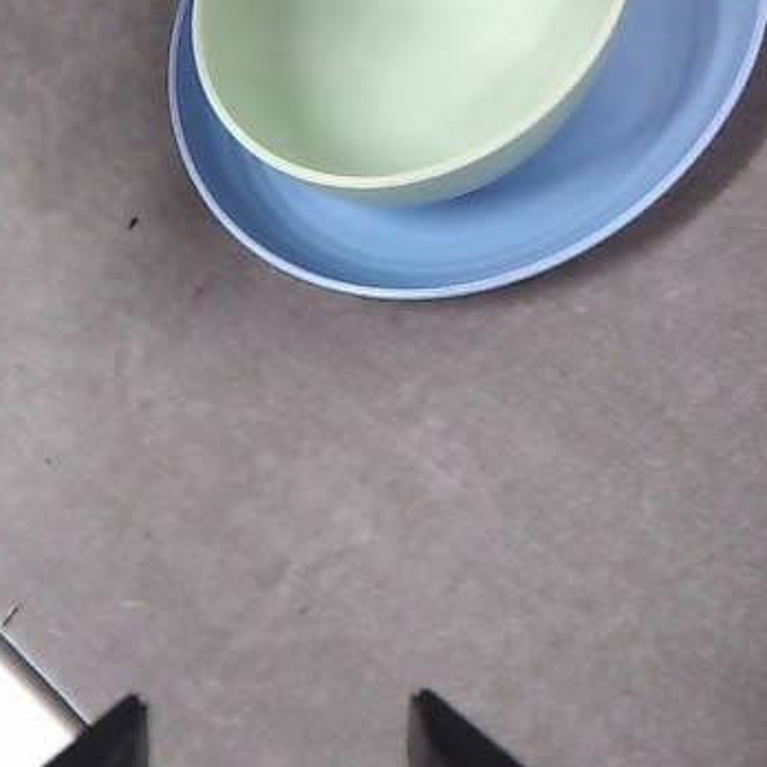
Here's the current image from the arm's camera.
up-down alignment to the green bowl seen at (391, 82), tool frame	7.9 cm up.
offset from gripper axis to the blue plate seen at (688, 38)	12.9 cm to the right, 9.0 cm up.
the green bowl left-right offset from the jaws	4.2 cm to the right.
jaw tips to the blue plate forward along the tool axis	23.8 cm.
